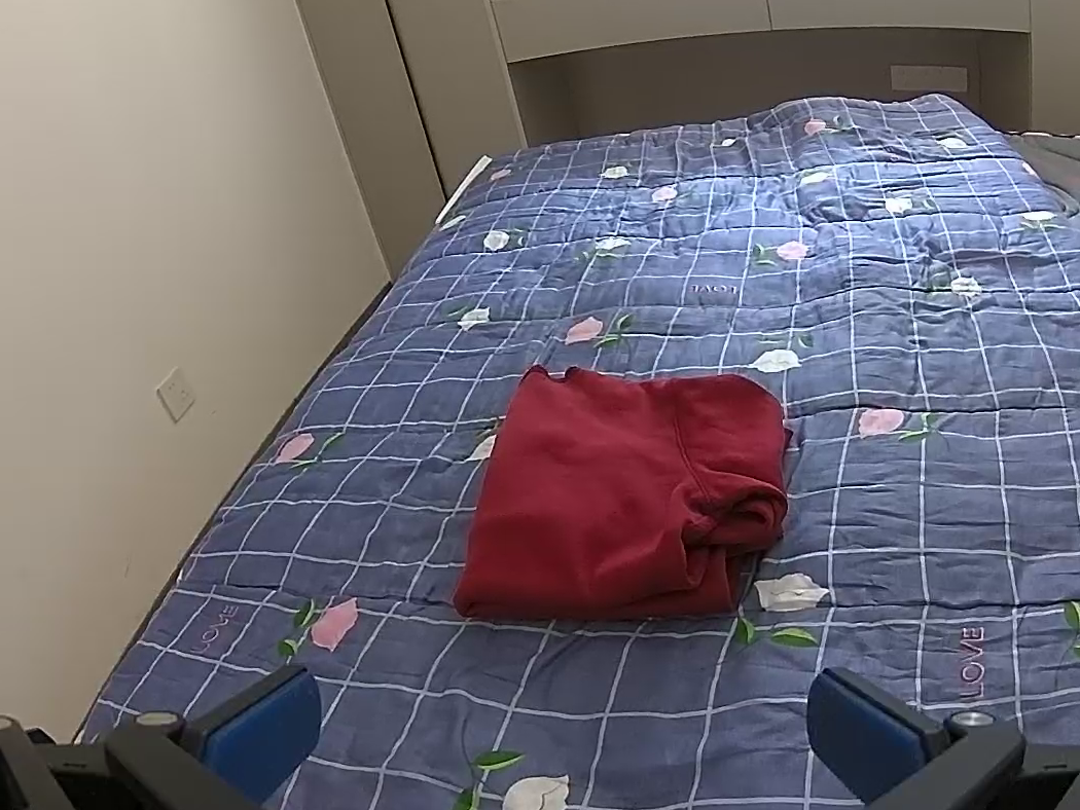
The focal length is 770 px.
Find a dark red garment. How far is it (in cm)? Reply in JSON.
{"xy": [627, 496], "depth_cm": 58.5}
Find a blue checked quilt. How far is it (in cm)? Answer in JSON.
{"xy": [1016, 535], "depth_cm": 51.2}
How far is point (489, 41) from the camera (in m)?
1.792
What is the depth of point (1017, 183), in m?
0.934
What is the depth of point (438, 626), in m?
0.591
